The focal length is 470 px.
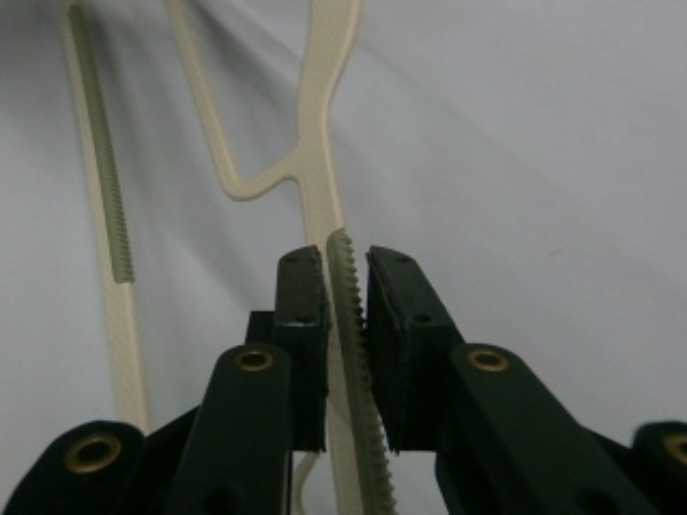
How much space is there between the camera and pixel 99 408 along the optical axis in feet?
0.47

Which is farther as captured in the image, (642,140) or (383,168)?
(642,140)

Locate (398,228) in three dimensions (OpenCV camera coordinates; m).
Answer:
(0.022, -0.012, 0.191)

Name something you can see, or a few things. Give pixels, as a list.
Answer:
- hanger (323, 106)

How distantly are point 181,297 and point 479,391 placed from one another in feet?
0.41

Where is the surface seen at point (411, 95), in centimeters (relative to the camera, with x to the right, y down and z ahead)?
(3.1, -7.6, 22.3)

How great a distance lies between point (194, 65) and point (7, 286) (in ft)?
0.41

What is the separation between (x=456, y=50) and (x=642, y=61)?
3.99 inches

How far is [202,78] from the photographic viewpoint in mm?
209

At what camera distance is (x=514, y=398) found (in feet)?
0.21

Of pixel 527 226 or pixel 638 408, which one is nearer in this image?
pixel 638 408

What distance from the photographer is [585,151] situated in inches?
8.83

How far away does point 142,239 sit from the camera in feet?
0.56

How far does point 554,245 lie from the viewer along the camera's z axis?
7.82 inches

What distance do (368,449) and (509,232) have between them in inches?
5.43

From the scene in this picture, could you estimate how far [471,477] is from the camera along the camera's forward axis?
0.217 ft

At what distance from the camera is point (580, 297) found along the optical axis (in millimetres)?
190

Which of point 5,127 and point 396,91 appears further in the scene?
point 396,91
